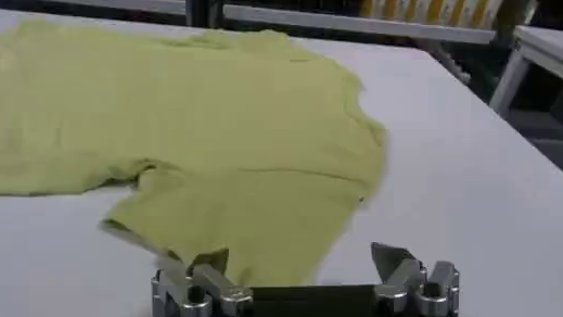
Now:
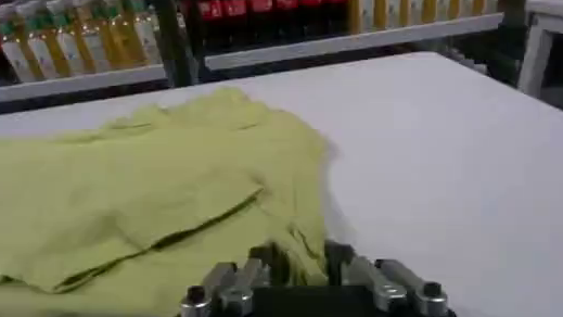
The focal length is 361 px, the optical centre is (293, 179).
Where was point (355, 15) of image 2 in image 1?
[368, 0]
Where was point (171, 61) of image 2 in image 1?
[195, 0]
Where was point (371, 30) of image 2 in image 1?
[379, 18]
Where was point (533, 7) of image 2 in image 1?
[519, 33]
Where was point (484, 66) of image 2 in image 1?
[468, 76]
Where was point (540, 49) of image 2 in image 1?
[516, 72]
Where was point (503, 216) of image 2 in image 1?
[438, 169]
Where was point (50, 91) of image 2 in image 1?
out of view
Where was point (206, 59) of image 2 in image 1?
[225, 6]
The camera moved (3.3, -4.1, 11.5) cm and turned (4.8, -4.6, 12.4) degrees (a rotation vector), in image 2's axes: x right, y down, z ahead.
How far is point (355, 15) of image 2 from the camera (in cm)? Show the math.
In image 1: (368, 0)
Lens distortion: small
Without the rotation = (368, 0) rotated by (-4.8, 4.6, -12.4) degrees = (359, 19)
Parallax in x = 359 − 355 = 4 px, too small to triangulate
Depth by eye ≈ 104.3 cm
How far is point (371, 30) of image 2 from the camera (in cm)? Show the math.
In image 1: (379, 18)
Lens distortion: small
Without the rotation = (379, 18) rotated by (-4.8, 4.6, -12.4) degrees = (373, 33)
Parallax in y = 33 − 30 = 3 px, too small to triangulate
Depth by eye ≈ 106.4 cm
